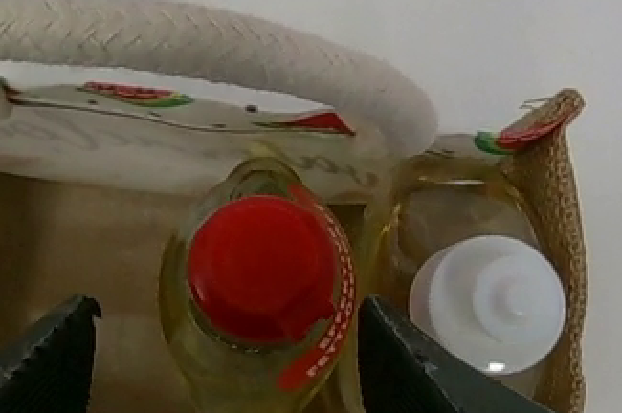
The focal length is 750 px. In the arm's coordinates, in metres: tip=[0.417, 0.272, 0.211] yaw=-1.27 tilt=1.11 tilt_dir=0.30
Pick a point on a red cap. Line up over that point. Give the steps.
Red cap: at (261, 268)
Going straight down, the gripper lands at: (222, 308)
Gap right in the picture ≈ 0.007 m
Gap up in the picture ≈ 0.006 m
Picture right, in the arm's axes = (cos(yaw), sin(yaw)) = (cos(-1.27), sin(-1.27)) = (0.296, -0.955)
Picture up, in the arm's axes = (-sin(yaw), cos(yaw)) = (0.955, 0.296)
Move = gap right × picture right + gap up × picture up = 0.007 × (0.296, -0.955) + 0.006 × (0.955, 0.296) = (0.008, -0.005) m
Goal = tip + move = (0.417, 0.272) + (0.008, -0.005) = (0.425, 0.267) m
Length of the move = √(0.008² + (-0.005)²) = 0.009 m
Lined up already (within 0.02 m)? 0.009 < 0.02, so yes
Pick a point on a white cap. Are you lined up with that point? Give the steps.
White cap: at (487, 303)
Going straight down, the gripper lands at: (222, 308)
Gap right in the picture ≈ 0.055 m
Gap up in the picture ≈ 0.002 m
Picture right, in the arm's axes = (cos(yaw), sin(yaw)) = (cos(-1.27), sin(-1.27)) = (0.296, -0.955)
Picture up, in the arm's axes = (-sin(yaw), cos(yaw)) = (0.955, 0.296)
Move = gap right × picture right + gap up × picture up = 0.055 × (0.296, -0.955) + 0.002 × (0.955, 0.296) = (0.018, -0.052) m
Goal = tip + move = (0.417, 0.272) + (0.018, -0.052) = (0.435, 0.220) m
Length of the move = √(0.018² + (-0.052)²) = 0.055 m
Lined up (within 0.02 m)? 0.055 ≥ 0.02, so no
